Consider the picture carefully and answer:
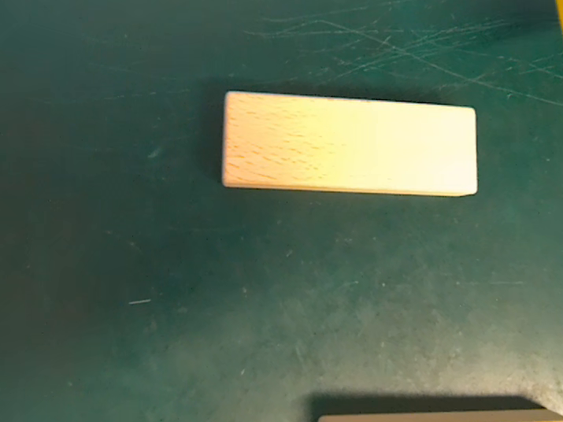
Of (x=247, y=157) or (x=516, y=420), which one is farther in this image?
(x=516, y=420)

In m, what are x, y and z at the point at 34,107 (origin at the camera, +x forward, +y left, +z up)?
(0.172, 0.080, 0.032)

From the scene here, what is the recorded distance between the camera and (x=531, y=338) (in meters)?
0.20

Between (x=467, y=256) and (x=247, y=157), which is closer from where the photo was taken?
(x=247, y=157)

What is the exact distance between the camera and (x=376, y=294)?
0.19 m

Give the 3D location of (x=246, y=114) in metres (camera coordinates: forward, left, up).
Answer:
(0.164, 0.011, 0.029)

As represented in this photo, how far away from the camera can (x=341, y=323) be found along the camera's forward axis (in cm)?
18.7

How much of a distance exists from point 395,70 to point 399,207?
46 mm

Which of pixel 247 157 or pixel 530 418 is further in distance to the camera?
pixel 530 418

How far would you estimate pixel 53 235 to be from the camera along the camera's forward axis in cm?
17.4

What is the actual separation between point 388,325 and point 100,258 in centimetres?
9.9

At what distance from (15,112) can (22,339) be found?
0.219 ft

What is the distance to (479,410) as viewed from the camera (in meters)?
0.20

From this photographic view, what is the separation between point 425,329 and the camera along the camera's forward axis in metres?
0.19

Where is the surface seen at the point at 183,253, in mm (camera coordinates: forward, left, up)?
(179, 32, -12)

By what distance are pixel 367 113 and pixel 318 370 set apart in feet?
0.27

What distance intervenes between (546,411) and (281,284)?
0.10 meters

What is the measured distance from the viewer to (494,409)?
196 mm

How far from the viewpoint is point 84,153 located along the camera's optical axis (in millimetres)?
174

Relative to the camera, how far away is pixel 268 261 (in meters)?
0.18

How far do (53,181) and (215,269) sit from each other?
59 mm
